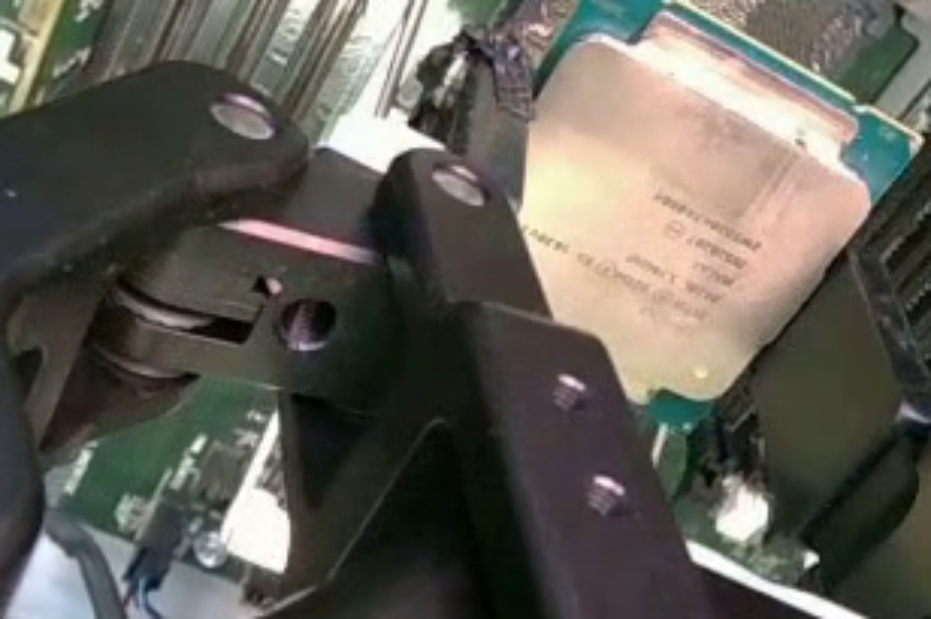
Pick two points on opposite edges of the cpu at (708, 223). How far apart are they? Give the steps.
True size ≈ 4.3 cm
Edges: (530, 115), (814, 288)
Size in the image = sqrt((814 - 530)^2 + (288 - 115)^2) = 333 px
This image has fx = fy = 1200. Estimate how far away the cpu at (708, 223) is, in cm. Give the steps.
Distance = focal length * true size / size in the image = 1200 * 4.3 / 333 = 15.5 cm
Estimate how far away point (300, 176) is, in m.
0.113
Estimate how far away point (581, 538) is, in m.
0.075
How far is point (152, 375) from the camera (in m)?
0.105
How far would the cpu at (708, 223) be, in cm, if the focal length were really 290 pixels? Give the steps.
Distance = focal length * true size / size in the image = 290 * 4.3 / 333 = 3.7 cm
